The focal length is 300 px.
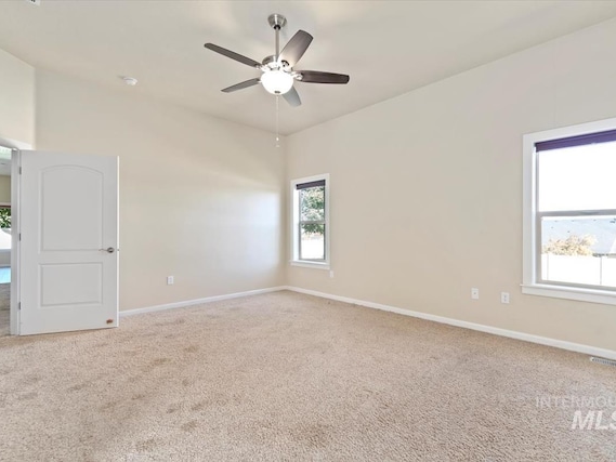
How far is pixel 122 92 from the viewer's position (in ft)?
13.3

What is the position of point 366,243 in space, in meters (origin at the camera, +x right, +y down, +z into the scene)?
(0.88, 0.19, 4.49)

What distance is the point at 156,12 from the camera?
101 inches

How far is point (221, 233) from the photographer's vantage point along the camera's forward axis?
16.4 ft

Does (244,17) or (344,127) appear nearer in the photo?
(244,17)

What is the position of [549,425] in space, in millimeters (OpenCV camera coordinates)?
(1404, 1132, 1698)

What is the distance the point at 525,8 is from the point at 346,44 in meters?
1.48

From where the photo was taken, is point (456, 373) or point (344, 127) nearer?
point (456, 373)

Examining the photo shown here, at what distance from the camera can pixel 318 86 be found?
12.3 feet

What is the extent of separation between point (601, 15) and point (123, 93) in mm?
5145

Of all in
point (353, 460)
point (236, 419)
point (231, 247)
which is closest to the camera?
point (353, 460)

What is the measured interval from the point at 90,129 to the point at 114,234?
4.53ft

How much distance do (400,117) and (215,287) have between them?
3747mm

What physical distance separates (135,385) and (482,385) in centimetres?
253

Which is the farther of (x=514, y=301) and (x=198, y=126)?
(x=198, y=126)

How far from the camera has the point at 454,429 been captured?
1700mm

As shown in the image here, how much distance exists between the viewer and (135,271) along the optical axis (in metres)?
4.20

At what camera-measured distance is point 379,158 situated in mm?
4306

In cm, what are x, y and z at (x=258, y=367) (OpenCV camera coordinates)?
(-41, 113, 254)

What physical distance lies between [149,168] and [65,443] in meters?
3.42

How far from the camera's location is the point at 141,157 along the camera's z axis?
424cm

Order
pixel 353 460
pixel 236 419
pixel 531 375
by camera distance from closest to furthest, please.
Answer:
pixel 353 460 < pixel 236 419 < pixel 531 375

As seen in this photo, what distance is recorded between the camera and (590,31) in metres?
2.59
